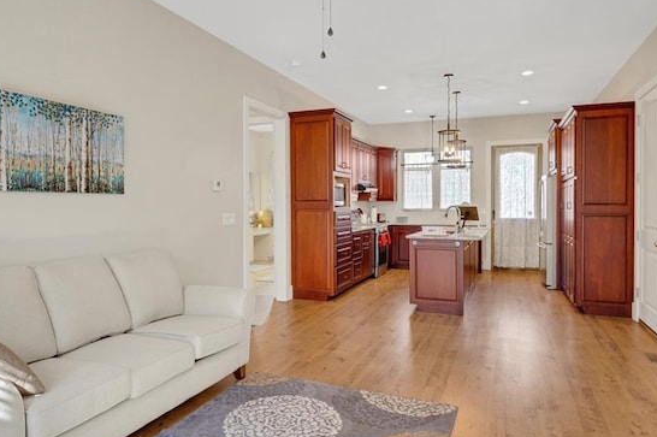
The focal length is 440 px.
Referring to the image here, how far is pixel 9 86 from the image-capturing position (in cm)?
254

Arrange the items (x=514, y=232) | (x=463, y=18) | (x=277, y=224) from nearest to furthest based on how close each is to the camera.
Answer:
(x=463, y=18) → (x=277, y=224) → (x=514, y=232)

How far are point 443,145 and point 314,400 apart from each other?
6.87 metres

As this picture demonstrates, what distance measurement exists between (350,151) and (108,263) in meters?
4.52

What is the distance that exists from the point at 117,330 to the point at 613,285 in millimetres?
5134

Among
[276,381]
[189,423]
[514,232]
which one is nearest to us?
[189,423]

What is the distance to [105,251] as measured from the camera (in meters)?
3.16

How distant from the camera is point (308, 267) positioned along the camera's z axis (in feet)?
19.6

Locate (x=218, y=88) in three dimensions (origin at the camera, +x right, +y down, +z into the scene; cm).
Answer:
(-111, -131, 439)

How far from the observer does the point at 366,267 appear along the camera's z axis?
7331 mm

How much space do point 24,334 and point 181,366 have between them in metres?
0.82

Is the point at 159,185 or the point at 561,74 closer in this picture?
the point at 159,185

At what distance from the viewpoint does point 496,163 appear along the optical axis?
863 cm

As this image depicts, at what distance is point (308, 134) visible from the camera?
233 inches

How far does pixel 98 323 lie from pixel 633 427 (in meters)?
3.16

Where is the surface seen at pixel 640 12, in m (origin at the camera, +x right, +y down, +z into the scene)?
(2.71, -1.79, 3.89)

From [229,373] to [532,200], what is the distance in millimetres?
7187

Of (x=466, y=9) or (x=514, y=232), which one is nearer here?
(x=466, y=9)

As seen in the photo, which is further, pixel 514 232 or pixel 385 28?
pixel 514 232

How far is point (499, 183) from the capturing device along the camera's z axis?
340 inches

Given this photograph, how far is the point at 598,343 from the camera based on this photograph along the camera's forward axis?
416 cm

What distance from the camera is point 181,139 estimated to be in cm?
391

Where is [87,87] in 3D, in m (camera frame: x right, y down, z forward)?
(-1.69, -0.92, 3.02)
